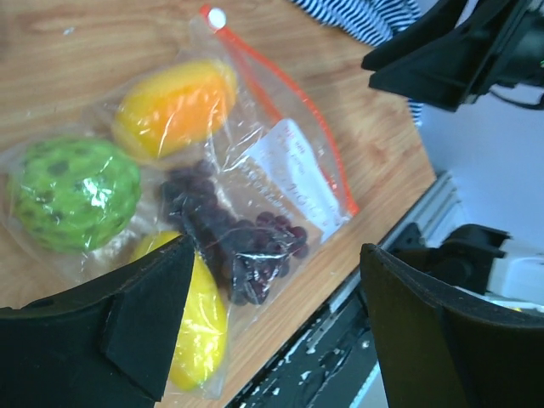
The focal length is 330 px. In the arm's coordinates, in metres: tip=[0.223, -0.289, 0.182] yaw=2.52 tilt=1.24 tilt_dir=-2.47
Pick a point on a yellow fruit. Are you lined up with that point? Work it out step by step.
Yellow fruit: at (184, 102)
Spot straight below the gripper: (149, 268)
Error right in the image ≈ -0.008 m (measured in the arm's xy plane; from this camera angle, the point appears right of the landing spot)
Error up in the image ≈ 0.127 m
Image right, in the arm's axes = (cos(yaw), sin(yaw)) = (cos(2.52), sin(2.52)) = (-0.813, 0.582)
Image up, in the arm's axes = (-sin(yaw), cos(yaw)) = (-0.582, -0.813)
Move = error right · image right + error up · image up = -0.008 · (-0.813, 0.582) + 0.127 · (-0.582, -0.813) = (-0.067, -0.108) m
New position = tip + move = (0.223, -0.289) + (-0.067, -0.108) = (0.156, -0.397) m
Distance to move = √((-0.067)² + (-0.108)²) = 0.127 m
Lined up (within 0.02 m)? 0.127 ≥ 0.02, so no
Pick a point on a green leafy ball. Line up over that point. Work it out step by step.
Green leafy ball: at (76, 190)
Spot straight below the gripper: (149, 268)
Error right in the image ≈ -0.071 m
Error up in the image ≈ 0.035 m
Image right, in the arm's axes = (cos(yaw), sin(yaw)) = (cos(2.52), sin(2.52)) = (-0.813, 0.582)
Image up, in the arm's axes = (-sin(yaw), cos(yaw)) = (-0.582, -0.813)
Move = error right · image right + error up · image up = -0.071 · (-0.813, 0.582) + 0.035 · (-0.582, -0.813) = (0.037, -0.070) m
New position = tip + move = (0.223, -0.289) + (0.037, -0.070) = (0.260, -0.359) m
Distance to move = √(0.037² + (-0.070)²) = 0.079 m
Lined up to begin with (within 0.02 m)? 0.079 ≥ 0.02, so no
